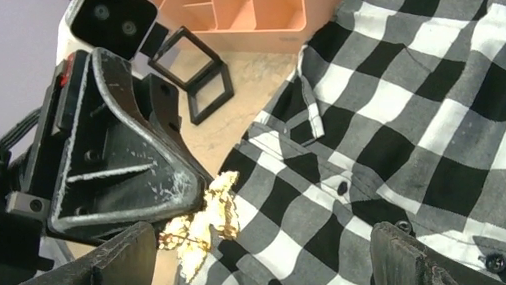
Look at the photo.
Measured from the fingertips, the garment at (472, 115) is 24.1 cm away.
